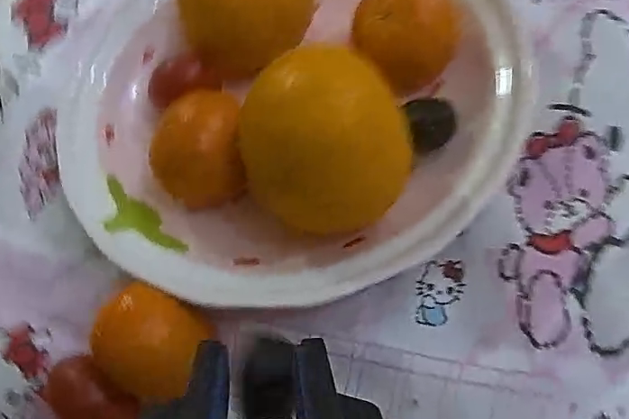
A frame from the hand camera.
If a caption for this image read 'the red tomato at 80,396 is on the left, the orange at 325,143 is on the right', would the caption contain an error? No.
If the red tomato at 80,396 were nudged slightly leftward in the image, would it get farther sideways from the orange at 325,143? Yes.
